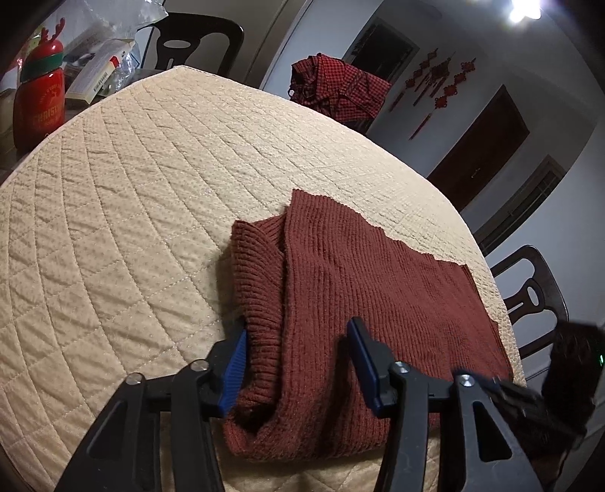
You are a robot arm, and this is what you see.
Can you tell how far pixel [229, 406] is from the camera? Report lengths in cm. 6.6 cm.
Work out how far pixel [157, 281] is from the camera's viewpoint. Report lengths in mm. 106 mm.
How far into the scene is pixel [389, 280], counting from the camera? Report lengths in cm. 17.2 cm.
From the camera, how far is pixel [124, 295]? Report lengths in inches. 3.6 in.
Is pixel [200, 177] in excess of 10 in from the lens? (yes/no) No.
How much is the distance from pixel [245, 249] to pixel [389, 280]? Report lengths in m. 0.113 m.
